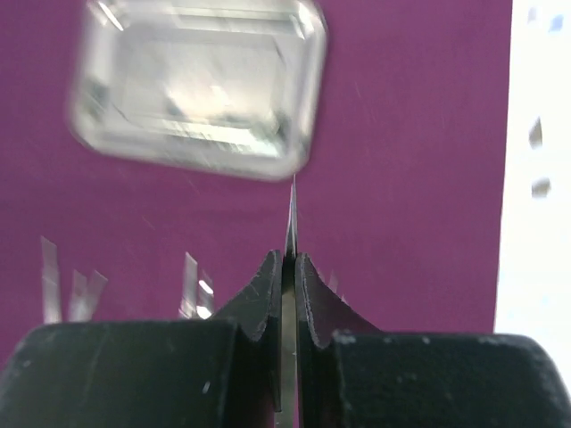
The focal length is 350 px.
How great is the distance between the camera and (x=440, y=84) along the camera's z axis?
12.10 inches

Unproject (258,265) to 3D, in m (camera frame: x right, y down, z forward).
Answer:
(-0.033, 0.044, 0.339)

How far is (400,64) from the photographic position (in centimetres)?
31.4

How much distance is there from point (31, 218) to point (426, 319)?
1.412ft

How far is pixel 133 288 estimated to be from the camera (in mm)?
364

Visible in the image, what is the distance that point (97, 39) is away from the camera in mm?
376

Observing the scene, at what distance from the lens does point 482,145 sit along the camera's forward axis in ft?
0.984

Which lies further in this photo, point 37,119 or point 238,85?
point 37,119

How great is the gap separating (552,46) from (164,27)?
36.1 centimetres

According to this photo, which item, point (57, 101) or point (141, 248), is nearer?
point (141, 248)

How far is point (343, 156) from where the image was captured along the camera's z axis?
1.060ft

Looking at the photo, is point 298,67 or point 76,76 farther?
point 76,76

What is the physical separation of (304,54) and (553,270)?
0.949 feet

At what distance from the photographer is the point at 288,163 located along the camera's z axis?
331 mm

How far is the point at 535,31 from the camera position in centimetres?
29.4

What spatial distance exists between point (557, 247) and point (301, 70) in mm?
272

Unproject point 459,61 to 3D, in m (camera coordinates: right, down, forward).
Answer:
(0.146, -0.138, 0.305)
